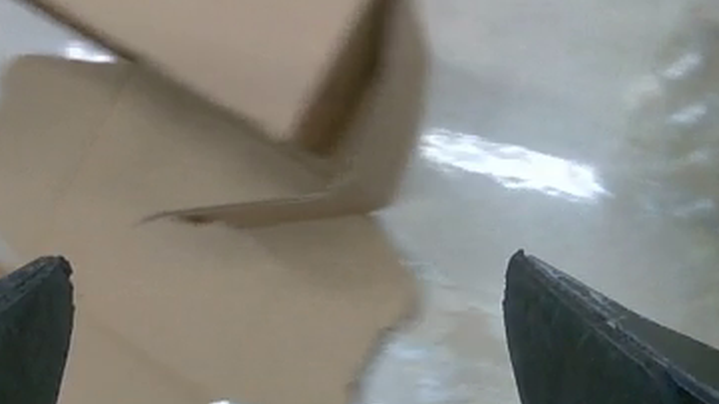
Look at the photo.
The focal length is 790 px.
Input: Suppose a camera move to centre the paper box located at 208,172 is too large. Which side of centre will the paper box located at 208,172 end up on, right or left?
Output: right
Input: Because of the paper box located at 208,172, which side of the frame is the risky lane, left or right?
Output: left
